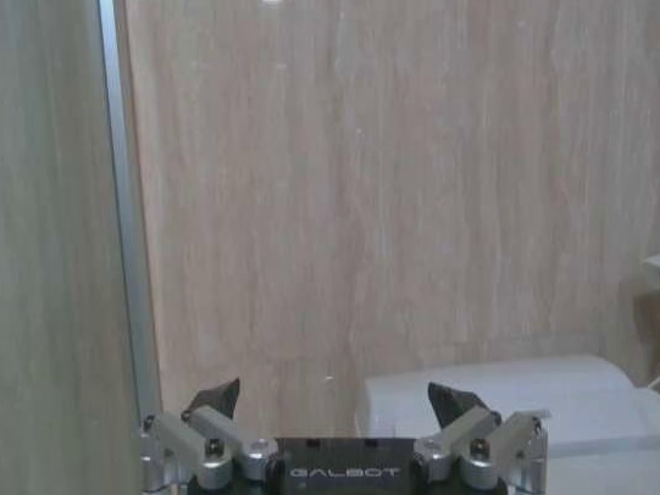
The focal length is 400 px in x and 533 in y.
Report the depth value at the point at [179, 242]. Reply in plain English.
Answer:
The point at [179, 242] appears at a camera distance of 725 mm.
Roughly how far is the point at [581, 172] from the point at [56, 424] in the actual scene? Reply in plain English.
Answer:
In the real scene, the point at [581, 172] and the point at [56, 424] are separated by 1043 mm, point to point.
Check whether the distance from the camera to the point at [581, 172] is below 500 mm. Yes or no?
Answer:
no
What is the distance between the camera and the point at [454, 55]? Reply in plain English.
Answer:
Measured from the camera, the point at [454, 55] is 730 mm away.
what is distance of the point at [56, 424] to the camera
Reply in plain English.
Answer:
The z-distance from the camera to the point at [56, 424] is 694 mm.
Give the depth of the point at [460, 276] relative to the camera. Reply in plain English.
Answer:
The range from the camera to the point at [460, 276] is 768 mm.
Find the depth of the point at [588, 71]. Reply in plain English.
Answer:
Measured from the camera, the point at [588, 71] is 749 mm away.
